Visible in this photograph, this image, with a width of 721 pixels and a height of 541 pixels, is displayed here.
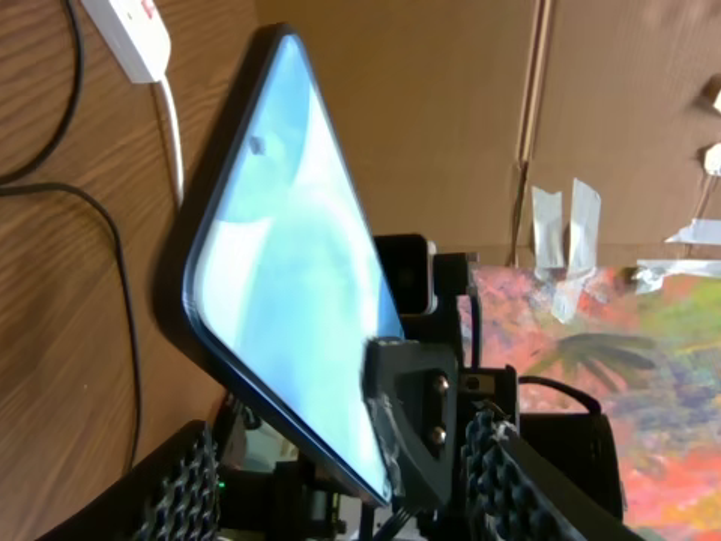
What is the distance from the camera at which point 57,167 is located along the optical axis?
33.4 cm

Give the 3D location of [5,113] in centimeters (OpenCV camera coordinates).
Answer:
(-22.2, -9.8, 28.8)

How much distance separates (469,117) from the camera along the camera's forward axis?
2.769 ft

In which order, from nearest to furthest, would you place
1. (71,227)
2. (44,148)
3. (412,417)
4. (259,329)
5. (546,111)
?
(259,329)
(412,417)
(44,148)
(71,227)
(546,111)

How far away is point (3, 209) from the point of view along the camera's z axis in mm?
286

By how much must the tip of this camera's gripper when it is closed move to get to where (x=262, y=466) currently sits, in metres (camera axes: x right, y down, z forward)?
(-0.136, 0.251, 0.603)

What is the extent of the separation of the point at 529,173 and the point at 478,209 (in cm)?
11.0

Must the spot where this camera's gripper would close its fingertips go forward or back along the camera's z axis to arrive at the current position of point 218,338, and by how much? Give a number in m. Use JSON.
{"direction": "back", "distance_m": 0.018}

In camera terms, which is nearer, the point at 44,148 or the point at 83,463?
the point at 44,148

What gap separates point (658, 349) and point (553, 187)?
49.2cm

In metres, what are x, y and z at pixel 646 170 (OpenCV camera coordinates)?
(0.494, -0.173, 0.877)

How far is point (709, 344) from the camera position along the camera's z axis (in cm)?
109.7

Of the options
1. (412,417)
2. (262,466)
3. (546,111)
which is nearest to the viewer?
(412,417)

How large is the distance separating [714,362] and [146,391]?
1.194m

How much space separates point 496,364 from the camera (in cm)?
118.5

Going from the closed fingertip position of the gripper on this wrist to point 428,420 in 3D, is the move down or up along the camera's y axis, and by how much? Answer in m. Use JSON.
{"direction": "down", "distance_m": 0.026}

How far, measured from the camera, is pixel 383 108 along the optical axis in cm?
84.6

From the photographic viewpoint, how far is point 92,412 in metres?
0.372

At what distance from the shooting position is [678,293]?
1024mm

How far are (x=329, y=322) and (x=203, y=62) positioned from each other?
0.557 m

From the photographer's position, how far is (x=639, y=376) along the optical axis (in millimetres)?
1168

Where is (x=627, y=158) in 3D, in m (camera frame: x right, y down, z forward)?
(0.455, -0.192, 0.866)

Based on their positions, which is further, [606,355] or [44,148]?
[606,355]

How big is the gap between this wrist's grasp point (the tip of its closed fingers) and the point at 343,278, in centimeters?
5.0

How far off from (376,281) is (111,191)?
0.323 meters

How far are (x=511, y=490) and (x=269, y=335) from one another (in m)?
0.050

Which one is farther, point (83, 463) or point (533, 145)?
point (533, 145)
